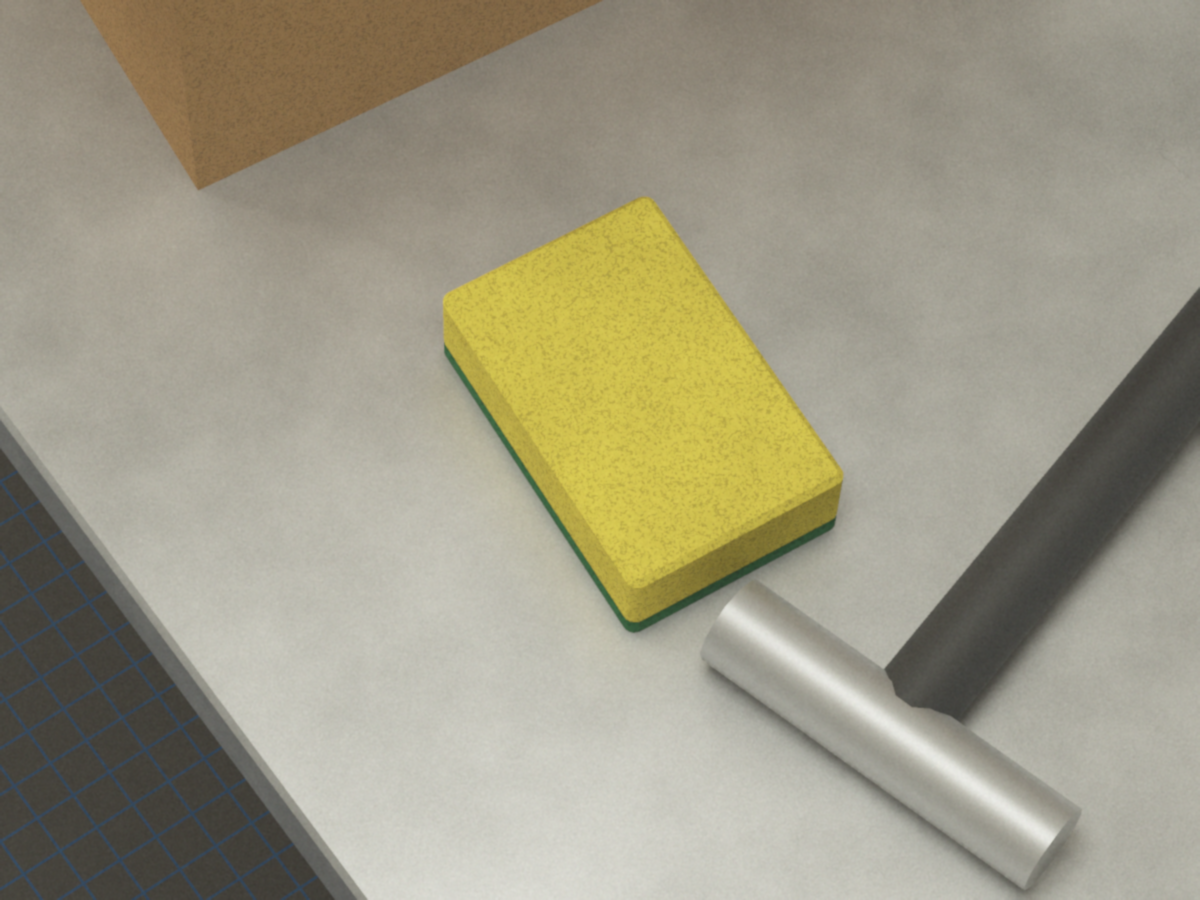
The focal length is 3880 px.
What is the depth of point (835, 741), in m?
1.060
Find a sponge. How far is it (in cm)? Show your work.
Position in the image: (641, 413)
Opposite edges: (536, 249), (748, 572)
Span in pixels = sqrt((748 - 536)^2 + (572 - 249)^2) = 386 px
True span ≈ 11.1 cm
Distance = focal length * true span / span in pixels = 3880 * 11.1 / 386 = 111.6 cm
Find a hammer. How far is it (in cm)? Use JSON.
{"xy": [972, 631], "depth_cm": 106.7}
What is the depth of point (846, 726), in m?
1.056
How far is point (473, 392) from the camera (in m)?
1.121
